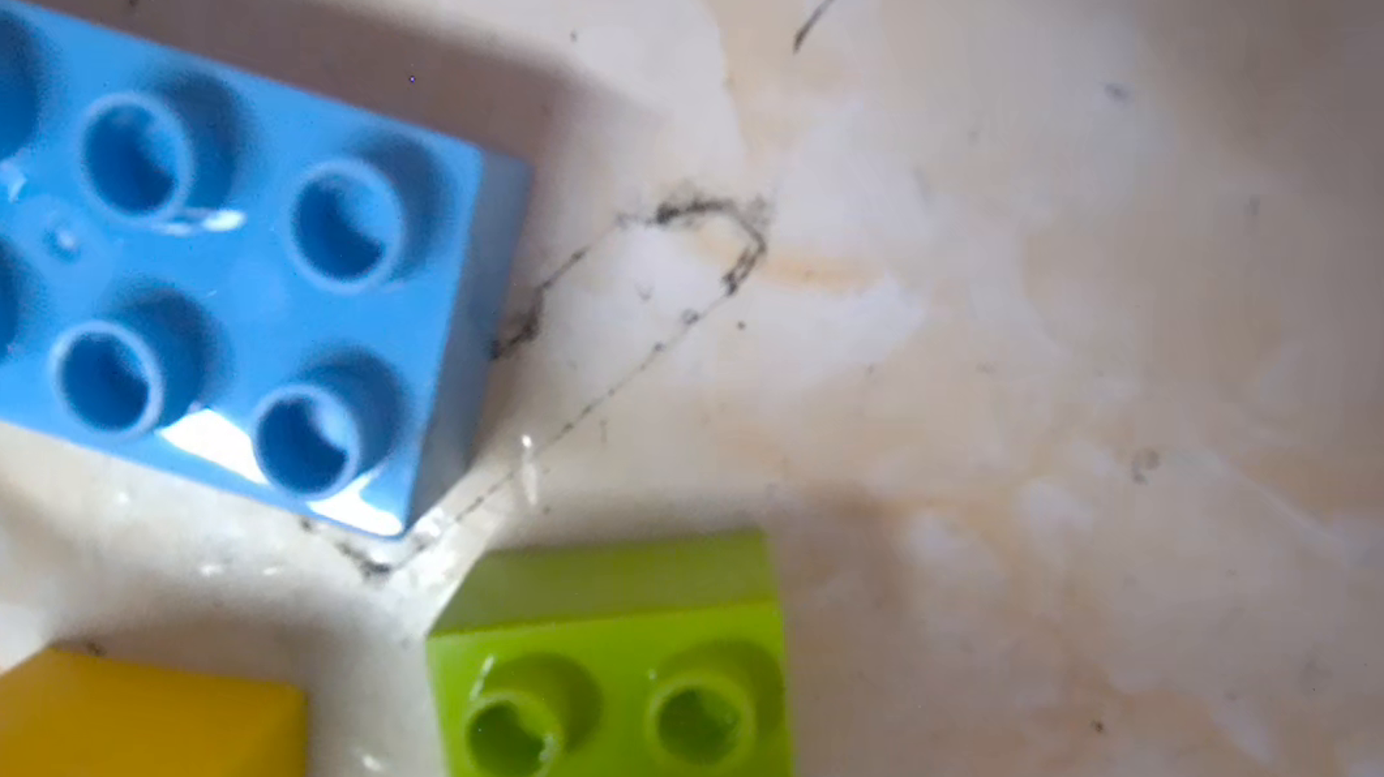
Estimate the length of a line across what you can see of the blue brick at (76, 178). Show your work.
Real span ≈ 3.1 cm
Endpoints: (1, 417), (121, 35)
Span in pixels = √((121 − 1)² + (417 − 35)²) = 400 px
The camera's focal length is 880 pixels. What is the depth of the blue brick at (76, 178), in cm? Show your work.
Distance = focal length × real span / span in pixels = 880 × 3.1 / 400 = 6.8 cm
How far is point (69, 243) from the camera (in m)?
0.07
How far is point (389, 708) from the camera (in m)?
0.10
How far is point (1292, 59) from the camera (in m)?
0.08
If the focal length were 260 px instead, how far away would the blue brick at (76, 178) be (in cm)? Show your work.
Distance = focal length × real span / span in pixels = 260 × 3.1 / 400 = 2.0 cm
